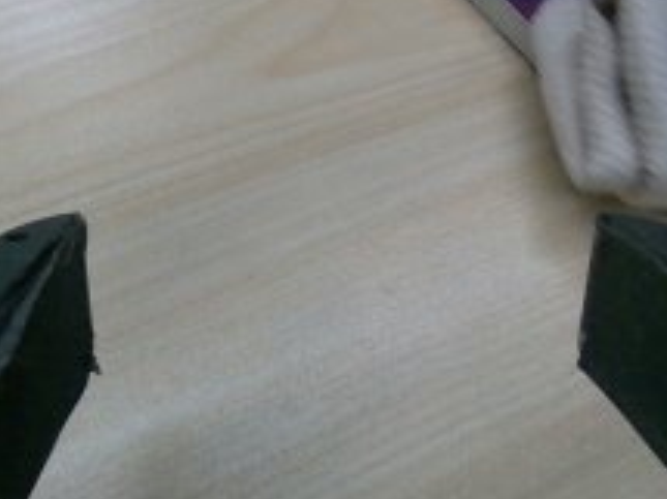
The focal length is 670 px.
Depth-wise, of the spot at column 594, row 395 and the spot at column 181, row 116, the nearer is the spot at column 594, row 395.
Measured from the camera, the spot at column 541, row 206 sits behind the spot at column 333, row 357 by 2.4 cm.
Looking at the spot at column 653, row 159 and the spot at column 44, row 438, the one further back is the spot at column 653, row 159.
